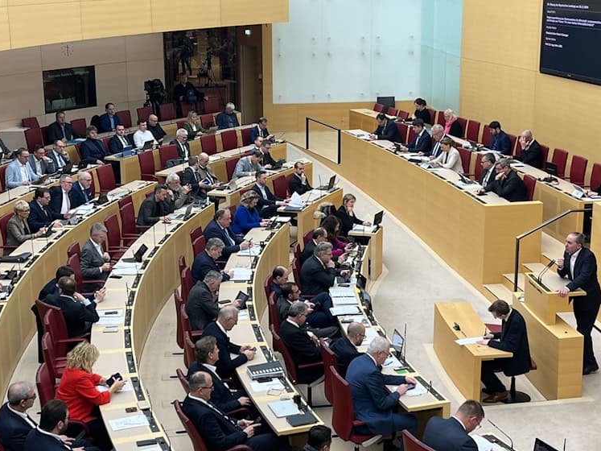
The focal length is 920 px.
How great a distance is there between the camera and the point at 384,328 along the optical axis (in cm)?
1222

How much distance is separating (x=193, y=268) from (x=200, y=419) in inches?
154

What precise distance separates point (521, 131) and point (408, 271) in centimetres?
564

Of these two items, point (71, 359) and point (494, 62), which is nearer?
point (71, 359)

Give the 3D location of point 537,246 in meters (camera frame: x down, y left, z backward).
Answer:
(0.30, -3.41, -13.33)

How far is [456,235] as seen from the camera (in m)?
14.3

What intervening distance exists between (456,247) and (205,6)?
836 centimetres

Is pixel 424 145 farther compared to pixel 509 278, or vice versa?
pixel 424 145

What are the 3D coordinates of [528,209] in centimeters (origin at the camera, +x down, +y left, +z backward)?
(-23, -329, -1333)

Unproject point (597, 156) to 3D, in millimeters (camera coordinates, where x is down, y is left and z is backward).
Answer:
(-1172, -5054, -15789)

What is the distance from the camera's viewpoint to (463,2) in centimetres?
2111

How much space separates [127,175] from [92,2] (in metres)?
3.15

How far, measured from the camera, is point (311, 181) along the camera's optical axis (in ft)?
59.4

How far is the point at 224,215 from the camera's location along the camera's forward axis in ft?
40.2

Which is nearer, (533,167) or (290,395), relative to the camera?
(290,395)

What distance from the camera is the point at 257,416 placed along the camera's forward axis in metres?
8.12

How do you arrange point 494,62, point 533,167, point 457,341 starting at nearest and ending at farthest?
point 457,341
point 533,167
point 494,62

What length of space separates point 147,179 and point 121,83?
632 centimetres

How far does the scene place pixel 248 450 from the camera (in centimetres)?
733

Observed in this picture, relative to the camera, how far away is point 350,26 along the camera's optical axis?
24199mm

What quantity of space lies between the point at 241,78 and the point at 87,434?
1836cm

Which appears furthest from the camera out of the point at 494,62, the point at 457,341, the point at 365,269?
the point at 494,62

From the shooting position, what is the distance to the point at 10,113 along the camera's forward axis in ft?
62.4
